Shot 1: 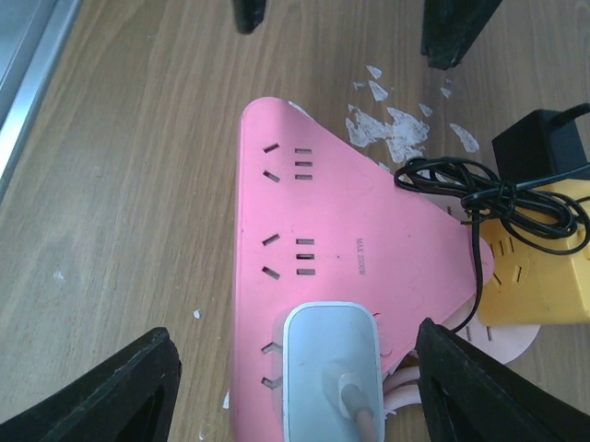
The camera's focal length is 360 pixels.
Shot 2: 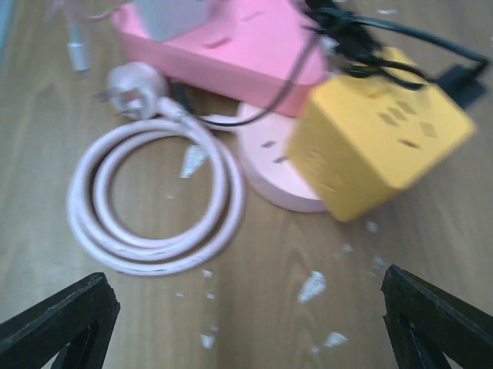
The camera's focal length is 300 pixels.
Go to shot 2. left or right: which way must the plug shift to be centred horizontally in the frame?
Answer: Right.
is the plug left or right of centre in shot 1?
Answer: Right.
